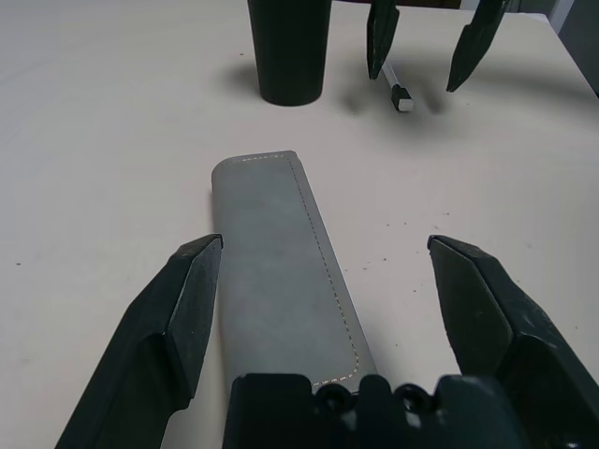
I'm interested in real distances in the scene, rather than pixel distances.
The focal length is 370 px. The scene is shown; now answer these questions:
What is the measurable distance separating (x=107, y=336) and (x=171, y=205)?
0.308 feet

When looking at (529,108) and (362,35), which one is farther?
(362,35)

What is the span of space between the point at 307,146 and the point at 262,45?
97 mm

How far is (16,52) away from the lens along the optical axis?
0.440 metres

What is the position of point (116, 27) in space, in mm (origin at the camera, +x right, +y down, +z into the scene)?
(-256, -276, 511)

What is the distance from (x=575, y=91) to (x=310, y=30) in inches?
10.58

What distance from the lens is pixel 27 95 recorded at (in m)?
0.357

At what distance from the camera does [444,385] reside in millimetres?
61

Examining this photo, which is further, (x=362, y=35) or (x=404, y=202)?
(x=362, y=35)

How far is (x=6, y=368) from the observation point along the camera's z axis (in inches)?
6.33

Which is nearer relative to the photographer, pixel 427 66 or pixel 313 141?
pixel 313 141

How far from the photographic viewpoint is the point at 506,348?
77mm

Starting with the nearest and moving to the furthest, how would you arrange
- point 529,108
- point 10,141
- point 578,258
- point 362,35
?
point 578,258
point 10,141
point 529,108
point 362,35

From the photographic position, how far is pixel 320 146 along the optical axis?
288 millimetres

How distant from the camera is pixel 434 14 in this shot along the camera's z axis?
548mm

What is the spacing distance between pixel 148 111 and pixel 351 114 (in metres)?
0.183

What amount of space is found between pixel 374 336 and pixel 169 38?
46.9cm

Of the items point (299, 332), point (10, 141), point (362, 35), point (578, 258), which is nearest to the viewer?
point (299, 332)

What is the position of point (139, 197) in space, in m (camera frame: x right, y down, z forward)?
(-0.106, -0.018, 0.245)

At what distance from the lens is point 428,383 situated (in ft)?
0.505

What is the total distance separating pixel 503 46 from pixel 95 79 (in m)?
0.475

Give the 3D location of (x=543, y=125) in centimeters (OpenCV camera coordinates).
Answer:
(20.7, -8.4, 30.9)

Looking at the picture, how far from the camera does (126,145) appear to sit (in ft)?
0.955
